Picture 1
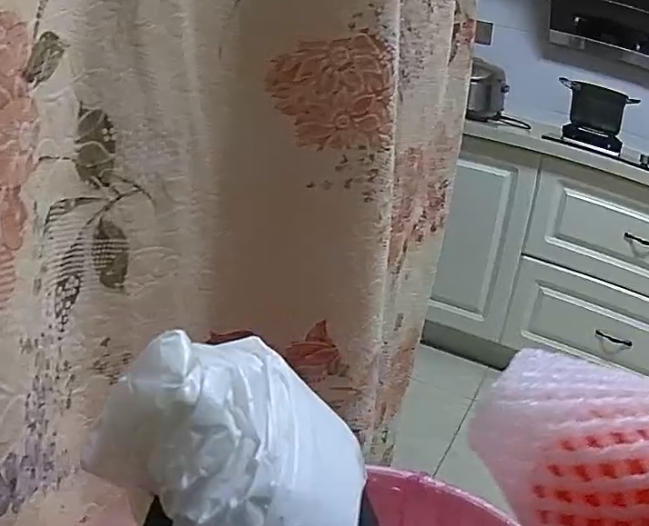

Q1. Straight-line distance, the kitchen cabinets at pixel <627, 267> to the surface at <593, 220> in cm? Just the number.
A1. 17.8

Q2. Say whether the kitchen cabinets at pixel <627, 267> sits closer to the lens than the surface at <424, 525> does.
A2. No.

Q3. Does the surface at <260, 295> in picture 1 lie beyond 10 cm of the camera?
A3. Yes.

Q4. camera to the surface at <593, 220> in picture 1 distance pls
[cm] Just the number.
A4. 158.8

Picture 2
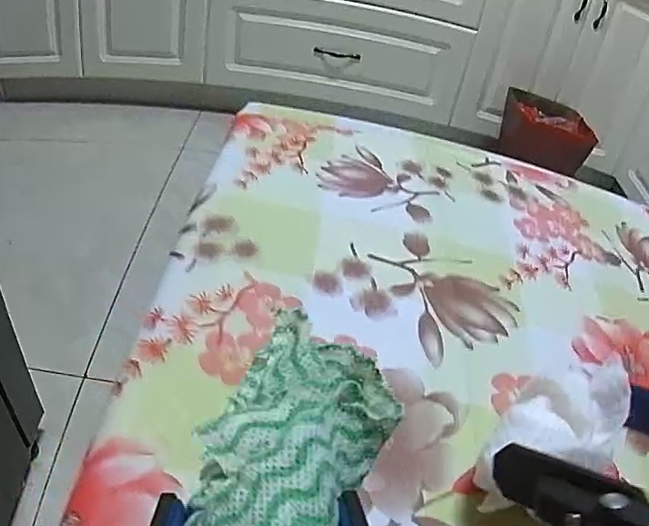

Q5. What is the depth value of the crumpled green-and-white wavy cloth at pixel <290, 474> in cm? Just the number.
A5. 10.9

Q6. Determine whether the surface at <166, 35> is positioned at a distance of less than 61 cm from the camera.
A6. No.

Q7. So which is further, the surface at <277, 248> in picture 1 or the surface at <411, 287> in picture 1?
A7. surface at <411, 287> in picture 1

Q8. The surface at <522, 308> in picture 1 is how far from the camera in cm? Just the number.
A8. 176.3

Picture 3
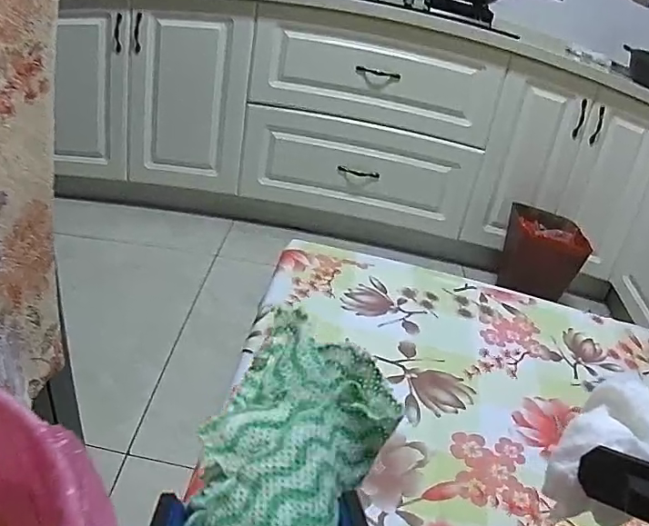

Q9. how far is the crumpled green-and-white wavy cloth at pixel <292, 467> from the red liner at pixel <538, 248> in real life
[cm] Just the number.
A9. 163.0

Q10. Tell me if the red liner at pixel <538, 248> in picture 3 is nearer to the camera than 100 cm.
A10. No.

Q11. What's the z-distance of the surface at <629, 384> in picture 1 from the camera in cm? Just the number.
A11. 15.9

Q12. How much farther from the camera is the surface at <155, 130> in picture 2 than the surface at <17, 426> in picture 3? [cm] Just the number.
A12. 132.2

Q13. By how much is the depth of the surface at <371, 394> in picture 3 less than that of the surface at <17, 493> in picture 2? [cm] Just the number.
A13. 54.2

